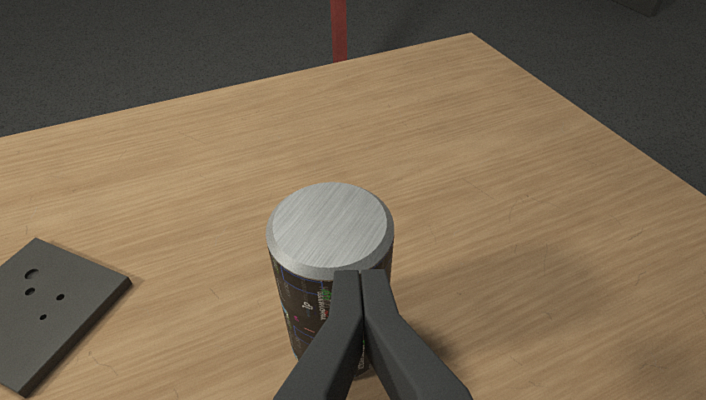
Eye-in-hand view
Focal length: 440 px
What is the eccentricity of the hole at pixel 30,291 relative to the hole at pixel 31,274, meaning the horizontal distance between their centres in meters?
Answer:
0.017
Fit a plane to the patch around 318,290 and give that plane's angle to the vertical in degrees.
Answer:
0
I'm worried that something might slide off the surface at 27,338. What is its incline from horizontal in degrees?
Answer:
0
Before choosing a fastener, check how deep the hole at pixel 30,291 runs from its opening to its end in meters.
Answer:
0.004
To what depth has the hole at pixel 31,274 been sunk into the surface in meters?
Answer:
0.003
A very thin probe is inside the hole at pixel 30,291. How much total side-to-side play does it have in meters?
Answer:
0.007
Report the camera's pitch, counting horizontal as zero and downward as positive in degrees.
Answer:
45
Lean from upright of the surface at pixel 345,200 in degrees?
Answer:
90
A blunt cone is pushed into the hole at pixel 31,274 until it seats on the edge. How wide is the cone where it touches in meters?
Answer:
0.010
